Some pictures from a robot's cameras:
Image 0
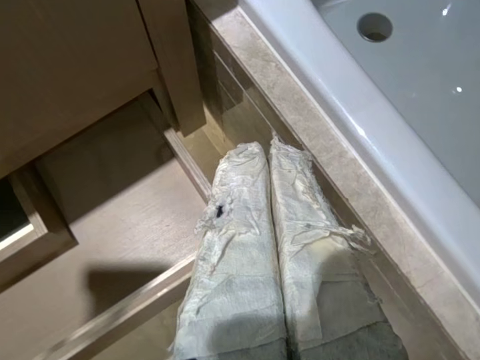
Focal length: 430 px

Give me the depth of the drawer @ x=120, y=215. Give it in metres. Its depth is about 0.831 meters.
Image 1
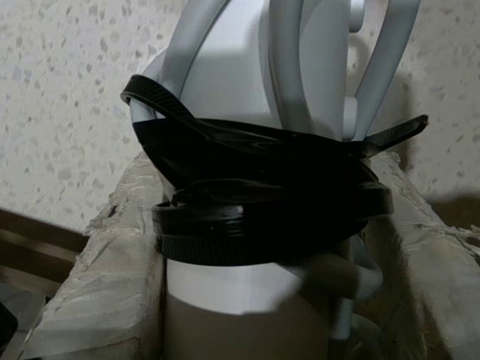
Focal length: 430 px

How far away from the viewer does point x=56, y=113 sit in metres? The depth is 0.182 meters.
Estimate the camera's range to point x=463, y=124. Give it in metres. 0.177 meters.
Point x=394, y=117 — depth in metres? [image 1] 0.177 meters from the camera.
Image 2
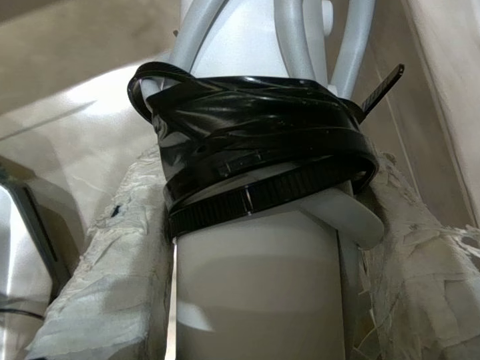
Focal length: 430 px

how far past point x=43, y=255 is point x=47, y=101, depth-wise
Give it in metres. 0.132 meters behind.
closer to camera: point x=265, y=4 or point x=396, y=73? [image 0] Point x=265, y=4 is closer to the camera.
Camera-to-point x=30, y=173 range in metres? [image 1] Roughly 0.186 meters.
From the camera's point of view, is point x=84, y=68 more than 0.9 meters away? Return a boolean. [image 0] False
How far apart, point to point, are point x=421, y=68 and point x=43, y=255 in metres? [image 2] ~0.542 meters
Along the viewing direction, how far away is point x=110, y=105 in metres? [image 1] About 0.181 meters.
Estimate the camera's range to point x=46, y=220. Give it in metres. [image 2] Depth: 0.753 meters.
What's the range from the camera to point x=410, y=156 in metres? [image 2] 0.373 meters from the camera.
